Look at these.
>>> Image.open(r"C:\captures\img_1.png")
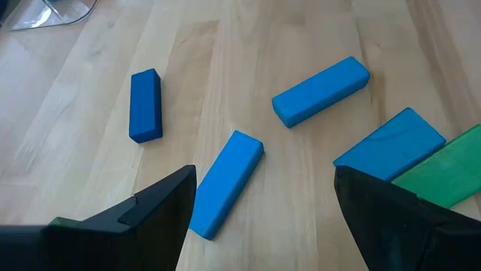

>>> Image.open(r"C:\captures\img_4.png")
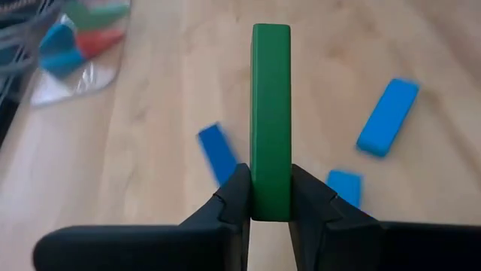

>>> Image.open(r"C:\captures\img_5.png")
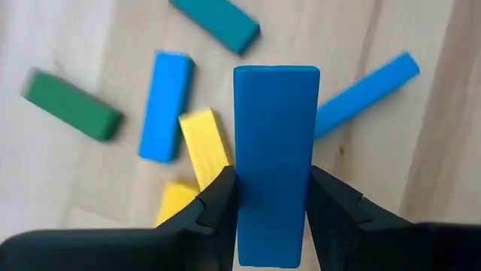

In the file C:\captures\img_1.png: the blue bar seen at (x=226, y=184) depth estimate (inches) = 6.6
